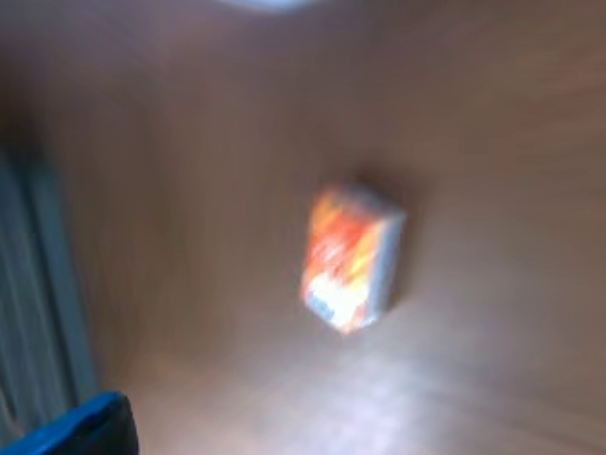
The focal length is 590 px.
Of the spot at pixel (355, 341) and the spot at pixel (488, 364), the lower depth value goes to the spot at pixel (488, 364).
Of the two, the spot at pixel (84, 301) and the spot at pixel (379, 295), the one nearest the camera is the spot at pixel (379, 295).
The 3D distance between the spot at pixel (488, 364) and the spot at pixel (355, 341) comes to 0.11 m.
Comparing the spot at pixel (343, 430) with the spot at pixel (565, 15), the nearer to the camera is the spot at pixel (565, 15).
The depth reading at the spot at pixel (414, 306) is 0.36 m.
